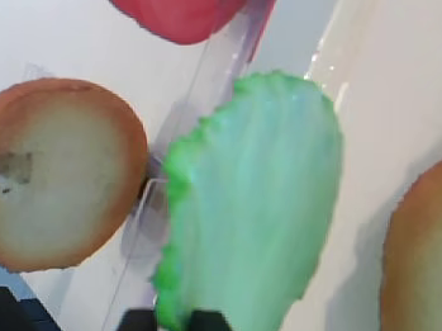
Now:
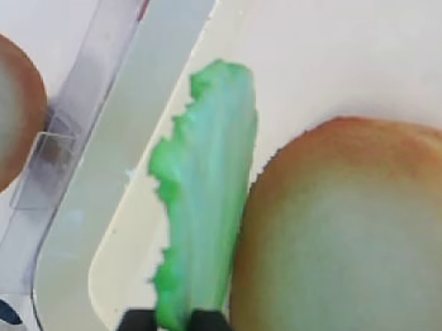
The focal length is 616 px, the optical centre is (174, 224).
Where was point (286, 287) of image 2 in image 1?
out of view
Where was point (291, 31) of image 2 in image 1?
[413, 55]
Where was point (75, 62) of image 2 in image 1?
[172, 109]
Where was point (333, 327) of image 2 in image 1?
out of view
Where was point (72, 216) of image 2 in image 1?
hidden
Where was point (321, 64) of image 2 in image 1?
out of view
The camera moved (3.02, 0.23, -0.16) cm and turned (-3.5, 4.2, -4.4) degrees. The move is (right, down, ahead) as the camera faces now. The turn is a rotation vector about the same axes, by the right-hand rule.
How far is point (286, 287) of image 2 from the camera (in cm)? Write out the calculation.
Same point in image 1: out of view, so can't triangulate
Depth ≈ 19.7 cm
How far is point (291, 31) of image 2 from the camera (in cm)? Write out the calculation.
Same point in image 1: (413, 55)
Lens distortion: small
Corrected for the turn = (413, 55) rotated by (3.5, -4.2, 4.4) degrees = (380, 36)
Disparity in x = 380 − 291 = 89 px
Pixels from centre = 380 − 174 = 206 px
Depth = (focal length × move right − pixels from centre × move ahead) / disparity = (616 × 3.02 − 206 × (-0.16)) / 89 = (1860.32 − (-32.96)) / 89 = 1893.28 / 89 = 21.3 cm
